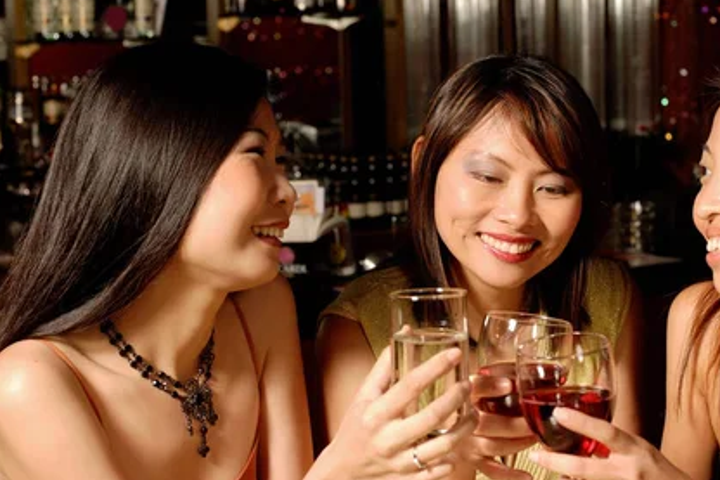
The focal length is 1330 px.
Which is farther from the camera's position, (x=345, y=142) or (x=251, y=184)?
(x=345, y=142)

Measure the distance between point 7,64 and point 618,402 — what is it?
3794mm

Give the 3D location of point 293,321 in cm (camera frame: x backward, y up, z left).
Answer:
(-235, -14, 12)

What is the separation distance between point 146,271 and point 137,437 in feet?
0.87

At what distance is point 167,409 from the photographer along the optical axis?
82.7 inches

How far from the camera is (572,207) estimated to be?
7.56ft

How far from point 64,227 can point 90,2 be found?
367cm

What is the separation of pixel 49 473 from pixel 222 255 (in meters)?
0.40

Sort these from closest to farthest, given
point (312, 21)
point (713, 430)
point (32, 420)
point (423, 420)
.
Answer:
point (423, 420) < point (32, 420) < point (713, 430) < point (312, 21)

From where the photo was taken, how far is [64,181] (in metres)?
1.99

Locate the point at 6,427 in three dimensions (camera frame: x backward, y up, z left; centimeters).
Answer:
(-190, -26, 50)

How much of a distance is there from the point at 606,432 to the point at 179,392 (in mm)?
803

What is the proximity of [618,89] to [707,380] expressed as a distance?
14.8 ft

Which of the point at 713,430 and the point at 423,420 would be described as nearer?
the point at 423,420

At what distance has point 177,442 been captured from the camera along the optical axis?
2.09 metres

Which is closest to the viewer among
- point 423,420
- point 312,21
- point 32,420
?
point 423,420

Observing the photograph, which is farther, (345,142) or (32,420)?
(345,142)

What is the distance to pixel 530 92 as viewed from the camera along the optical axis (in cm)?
233

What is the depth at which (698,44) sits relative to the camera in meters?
6.60

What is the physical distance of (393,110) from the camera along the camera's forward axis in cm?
624

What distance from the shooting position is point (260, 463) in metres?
2.24

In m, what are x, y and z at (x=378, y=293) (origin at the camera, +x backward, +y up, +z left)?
(-2.44, -0.10, -0.03)

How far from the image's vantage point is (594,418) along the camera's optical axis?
1586mm
